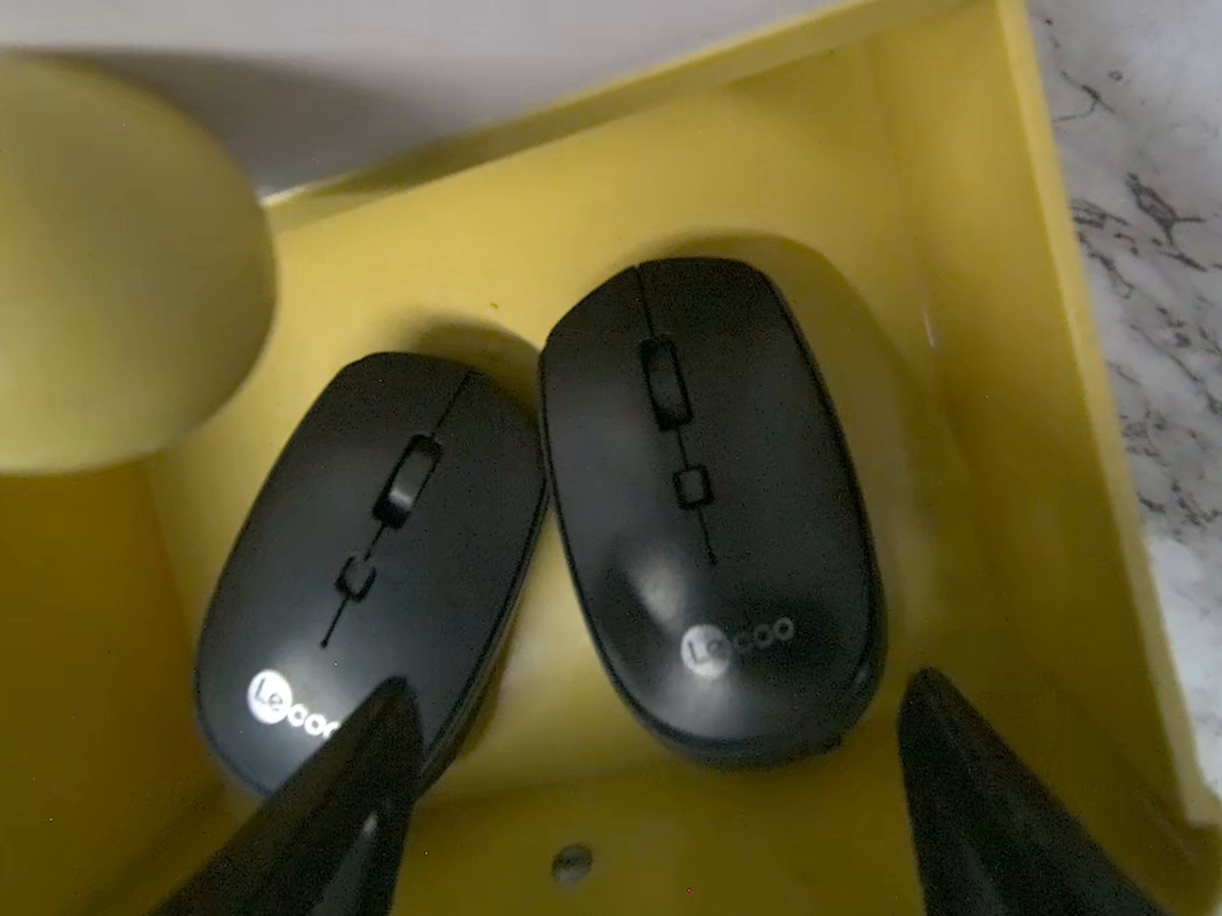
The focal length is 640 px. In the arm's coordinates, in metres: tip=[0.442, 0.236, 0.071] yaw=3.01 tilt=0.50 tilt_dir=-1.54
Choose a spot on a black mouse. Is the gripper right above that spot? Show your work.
Black mouse: pixel (712, 515)
Spot straight below the gripper: (663, 665)
Offset right in the picture ≈ 0.009 m
Offset up in the picture ≈ 0.025 m
Picture right, in the arm's axes = (cos(yaw), sin(yaw)) = (cos(3.01), sin(3.01)) = (-0.991, 0.131)
Picture up, in the arm's axes = (-sin(yaw), cos(yaw)) = (-0.131, -0.991)
Move = offset right × picture right + offset up × picture up = 0.009 × (-0.991, 0.131) + 0.025 × (-0.131, -0.991) = (-0.012, -0.024) m
Target = tip + move = (0.442, 0.236) + (-0.012, -0.024) = (0.430, 0.212) m
Length of the move = √((-0.012)² + (-0.024)²) = 0.027 m
Lined up (within 0.02 m)? 0.027 ≥ 0.02, so no
